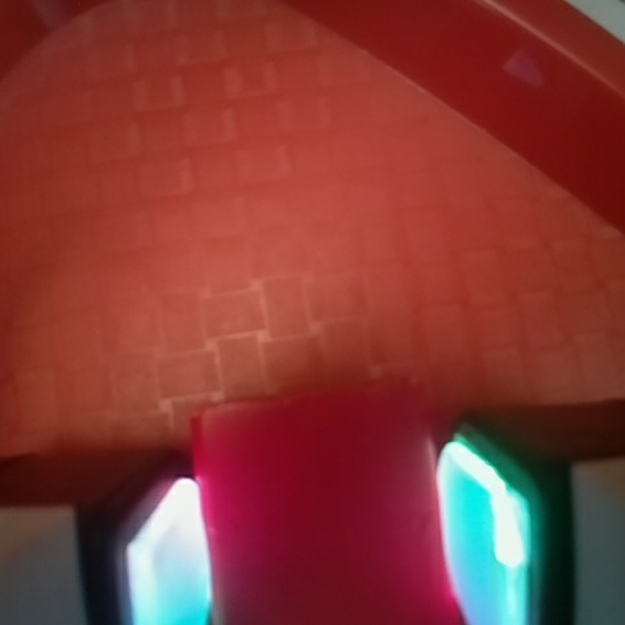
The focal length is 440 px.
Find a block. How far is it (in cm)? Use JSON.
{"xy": [319, 513], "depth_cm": 5.2}
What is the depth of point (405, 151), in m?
0.075
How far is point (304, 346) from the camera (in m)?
0.069
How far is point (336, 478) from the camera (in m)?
0.053
